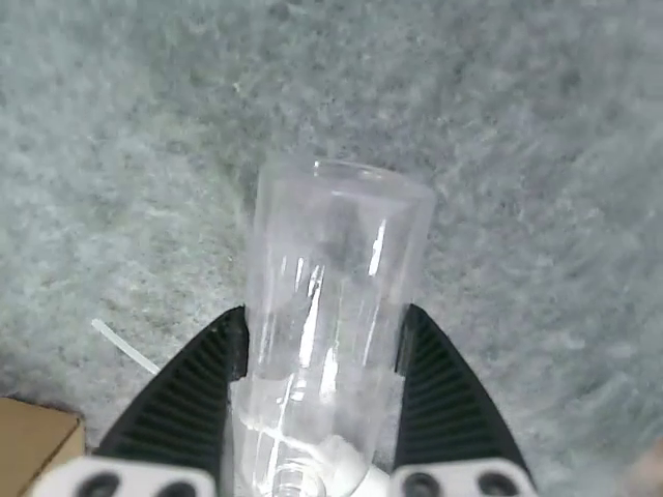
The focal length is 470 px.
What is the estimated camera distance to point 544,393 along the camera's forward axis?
17.9 centimetres

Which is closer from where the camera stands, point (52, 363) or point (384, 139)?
point (384, 139)

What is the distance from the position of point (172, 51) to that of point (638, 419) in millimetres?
214

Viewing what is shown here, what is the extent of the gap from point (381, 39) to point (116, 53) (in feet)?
0.282

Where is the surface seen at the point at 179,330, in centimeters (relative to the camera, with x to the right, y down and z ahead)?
(-6.5, 3.3, 18.9)

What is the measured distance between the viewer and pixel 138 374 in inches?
7.90

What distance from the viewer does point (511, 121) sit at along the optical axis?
145mm

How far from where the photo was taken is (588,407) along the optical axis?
0.589 ft

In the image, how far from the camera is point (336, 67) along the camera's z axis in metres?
0.145

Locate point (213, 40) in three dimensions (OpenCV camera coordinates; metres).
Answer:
(-0.040, -0.065, 0.147)

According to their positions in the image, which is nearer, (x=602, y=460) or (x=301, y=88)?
(x=301, y=88)

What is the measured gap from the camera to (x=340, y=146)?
0.154m

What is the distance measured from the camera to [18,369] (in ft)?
0.686

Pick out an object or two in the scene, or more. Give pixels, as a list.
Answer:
- clear bottle (337, 260)

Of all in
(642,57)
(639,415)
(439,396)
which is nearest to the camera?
(439,396)

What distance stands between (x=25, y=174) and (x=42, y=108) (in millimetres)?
27

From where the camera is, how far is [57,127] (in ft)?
0.539

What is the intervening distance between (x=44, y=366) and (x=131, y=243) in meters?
0.079
